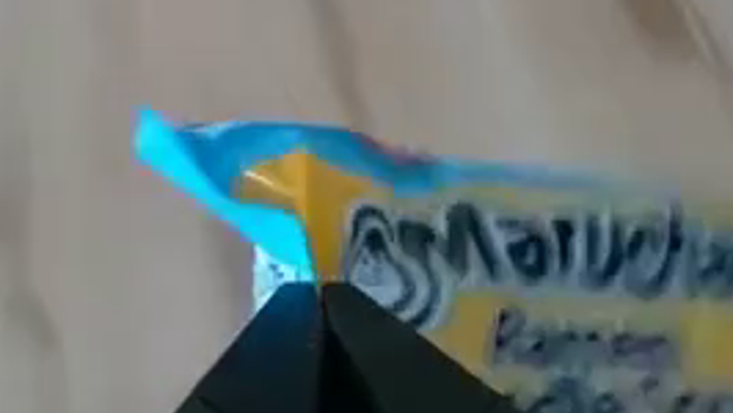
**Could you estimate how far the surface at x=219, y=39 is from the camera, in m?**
0.205 m

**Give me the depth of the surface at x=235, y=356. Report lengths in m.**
0.082 m

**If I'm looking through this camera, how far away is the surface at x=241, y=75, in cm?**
20.2 cm

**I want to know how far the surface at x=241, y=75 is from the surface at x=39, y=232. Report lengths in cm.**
5.7 cm

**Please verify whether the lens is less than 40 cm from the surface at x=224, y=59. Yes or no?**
yes

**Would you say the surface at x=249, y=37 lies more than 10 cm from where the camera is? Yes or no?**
yes

